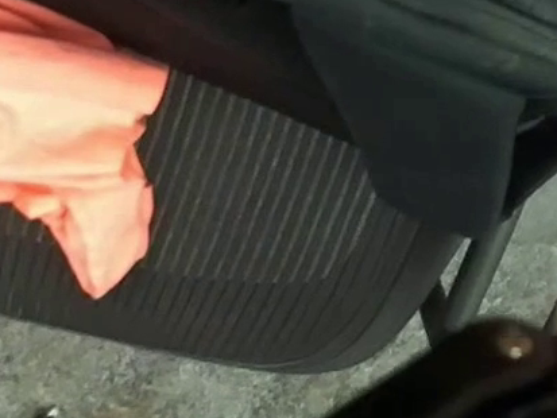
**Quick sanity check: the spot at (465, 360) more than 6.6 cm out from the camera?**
Yes

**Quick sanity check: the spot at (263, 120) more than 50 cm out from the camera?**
Yes

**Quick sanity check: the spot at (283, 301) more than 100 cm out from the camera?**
No

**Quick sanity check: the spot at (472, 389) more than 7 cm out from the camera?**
Yes

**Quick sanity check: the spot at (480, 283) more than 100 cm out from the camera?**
No

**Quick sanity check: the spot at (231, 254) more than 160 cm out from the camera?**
No

